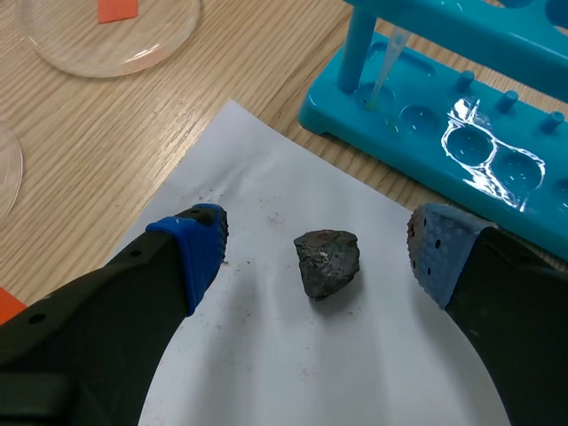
**Question:** Grasp planning: width of the small dark rock in inches? Answer in a sentence.
**Answer:** For the small dark rock, the width is 0.8 inches.

**Question:** Depth reading at the small dark rock in inches? Answer in a sentence.
**Answer:** The camera's distance to the small dark rock comes out to 4.9 inches.

